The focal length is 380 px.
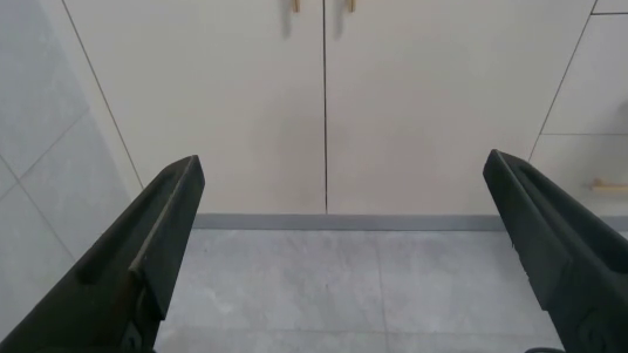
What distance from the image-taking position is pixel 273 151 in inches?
30.53

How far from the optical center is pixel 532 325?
2.590ft

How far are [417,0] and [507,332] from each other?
67.8 centimetres

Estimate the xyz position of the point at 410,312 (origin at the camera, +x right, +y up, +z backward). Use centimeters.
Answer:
(21.1, -29.7, -81.6)

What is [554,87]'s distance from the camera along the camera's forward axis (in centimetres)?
66.9

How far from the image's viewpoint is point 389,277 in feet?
2.901

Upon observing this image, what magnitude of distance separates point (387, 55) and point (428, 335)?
56.5 centimetres

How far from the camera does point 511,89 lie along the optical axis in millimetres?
674

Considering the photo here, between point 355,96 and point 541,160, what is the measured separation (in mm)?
428

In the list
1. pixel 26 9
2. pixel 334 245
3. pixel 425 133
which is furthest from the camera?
pixel 334 245

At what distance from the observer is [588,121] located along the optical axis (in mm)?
725

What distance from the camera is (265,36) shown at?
0.620 m

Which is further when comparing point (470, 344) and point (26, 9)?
point (470, 344)

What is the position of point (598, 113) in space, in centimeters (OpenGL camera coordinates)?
(54.5, 12.1, -71.3)

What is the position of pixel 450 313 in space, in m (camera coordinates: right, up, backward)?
(0.297, -0.299, -0.812)

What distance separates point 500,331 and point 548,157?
379 millimetres

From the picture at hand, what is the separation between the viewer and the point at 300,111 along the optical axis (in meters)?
0.713

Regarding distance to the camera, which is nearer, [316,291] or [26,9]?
[26,9]

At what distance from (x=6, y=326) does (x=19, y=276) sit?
67 millimetres

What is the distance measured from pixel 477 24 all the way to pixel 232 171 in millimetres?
535

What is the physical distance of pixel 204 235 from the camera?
984 mm

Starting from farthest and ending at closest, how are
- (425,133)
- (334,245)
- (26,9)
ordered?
(334,245), (425,133), (26,9)
